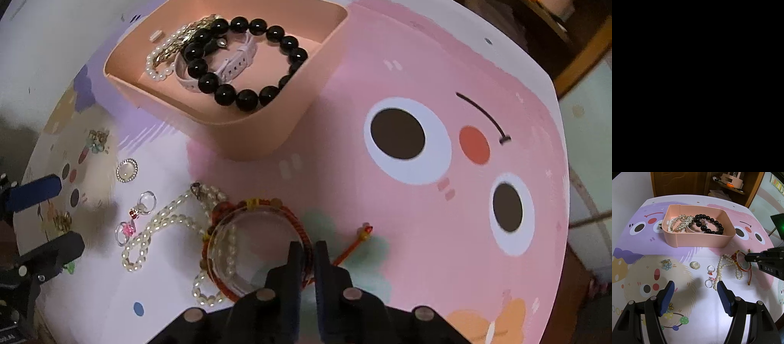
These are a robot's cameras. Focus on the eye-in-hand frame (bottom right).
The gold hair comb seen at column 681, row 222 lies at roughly 19.9 cm from the camera.
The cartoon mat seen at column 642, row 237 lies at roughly 19.4 cm from the camera.
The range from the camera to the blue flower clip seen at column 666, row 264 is 16.9 cm.
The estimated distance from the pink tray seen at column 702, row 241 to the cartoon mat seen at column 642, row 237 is 17.4 cm.
